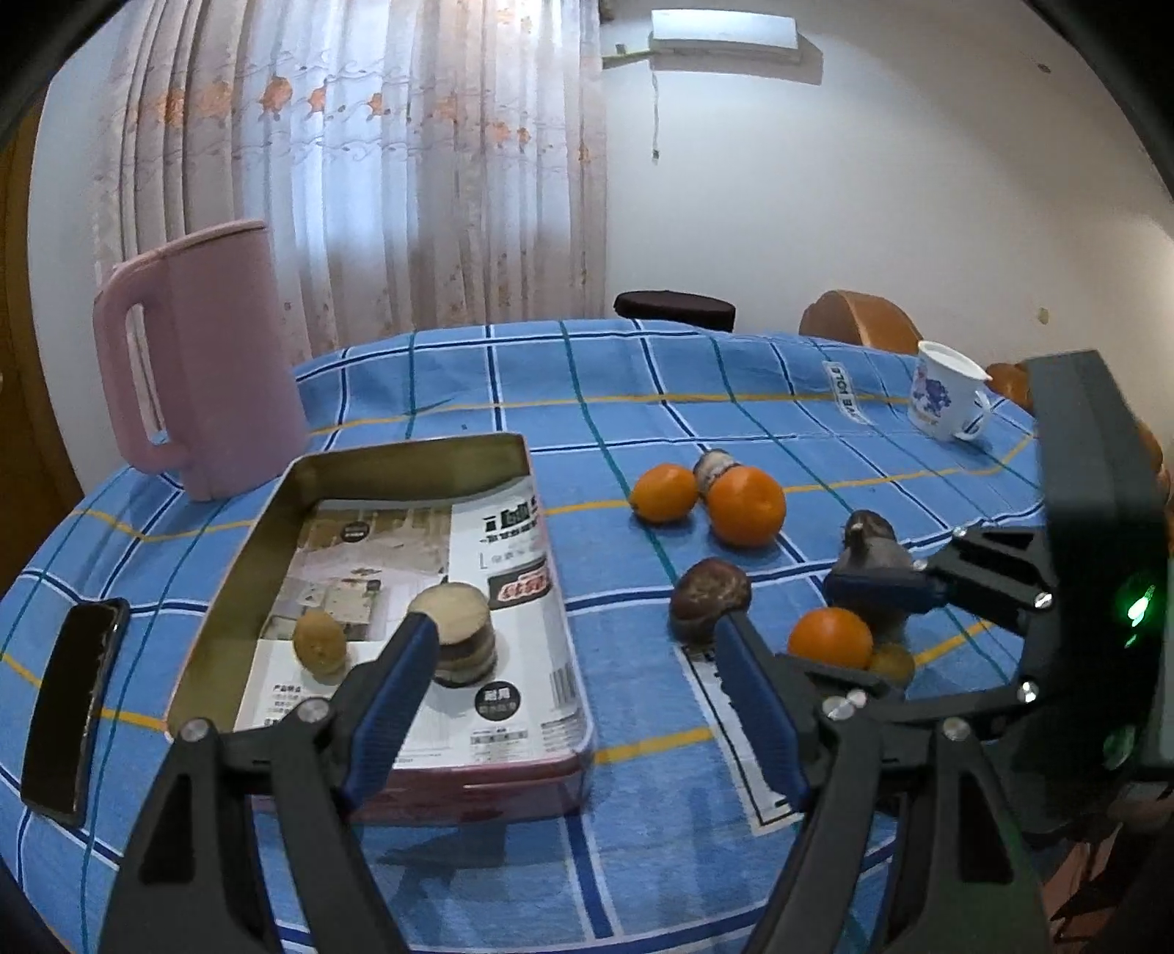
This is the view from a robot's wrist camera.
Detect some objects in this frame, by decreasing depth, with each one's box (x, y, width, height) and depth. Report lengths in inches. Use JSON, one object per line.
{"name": "dark round stool", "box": [613, 291, 122, 41], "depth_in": 75.2}
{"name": "brown wooden chair", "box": [798, 290, 125, 65], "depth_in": 46.0}
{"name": "beige cylindrical object", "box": [693, 448, 45, 52], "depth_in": 10.7}
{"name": "orange fruit", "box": [629, 463, 69, 61], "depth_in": 10.0}
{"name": "orange fruit", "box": [706, 465, 81, 82], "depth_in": 9.1}
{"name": "brown mushroom", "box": [669, 558, 82, 89], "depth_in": 7.4}
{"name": "beige cylindrical object", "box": [408, 582, 89, 106], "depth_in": 6.5}
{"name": "small brown potato", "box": [292, 609, 55, 68], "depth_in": 6.3}

